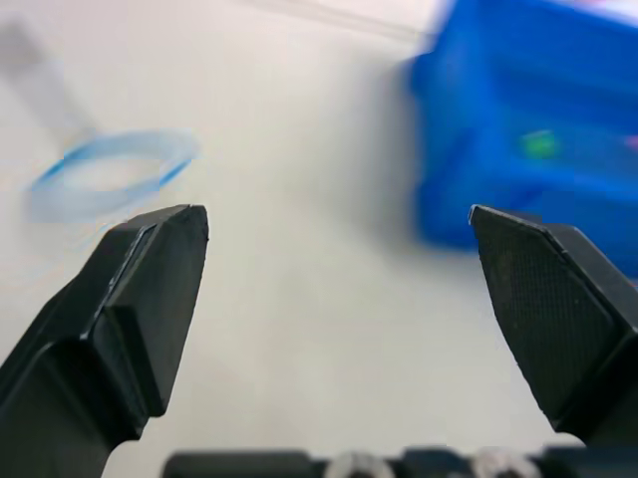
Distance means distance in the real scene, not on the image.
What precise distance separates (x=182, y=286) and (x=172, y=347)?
0.041ft

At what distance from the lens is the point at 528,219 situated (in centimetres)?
7.5

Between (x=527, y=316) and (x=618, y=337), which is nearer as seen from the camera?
(x=618, y=337)

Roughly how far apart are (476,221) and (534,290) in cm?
2.5

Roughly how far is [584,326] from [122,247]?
0.247 feet

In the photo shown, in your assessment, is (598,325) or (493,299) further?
(493,299)

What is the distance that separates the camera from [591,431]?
6.2cm

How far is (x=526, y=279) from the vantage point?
7.5 cm

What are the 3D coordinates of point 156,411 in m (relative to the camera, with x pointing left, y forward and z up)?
(0.028, 0.068, -0.031)

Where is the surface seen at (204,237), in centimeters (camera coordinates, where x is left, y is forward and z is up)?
(2.8, 9.8, 0.0)

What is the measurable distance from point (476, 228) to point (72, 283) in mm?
84

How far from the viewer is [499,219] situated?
3.24 inches

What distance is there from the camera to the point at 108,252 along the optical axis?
0.211 ft

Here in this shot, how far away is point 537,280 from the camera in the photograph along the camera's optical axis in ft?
0.235

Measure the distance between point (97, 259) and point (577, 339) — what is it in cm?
7.8

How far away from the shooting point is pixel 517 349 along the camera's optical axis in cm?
7.8

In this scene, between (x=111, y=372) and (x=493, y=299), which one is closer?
(x=111, y=372)

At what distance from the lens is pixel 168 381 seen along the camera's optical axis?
0.071 metres

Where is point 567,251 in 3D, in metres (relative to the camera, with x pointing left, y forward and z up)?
(-0.042, 0.065, -0.003)

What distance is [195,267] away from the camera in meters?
0.090
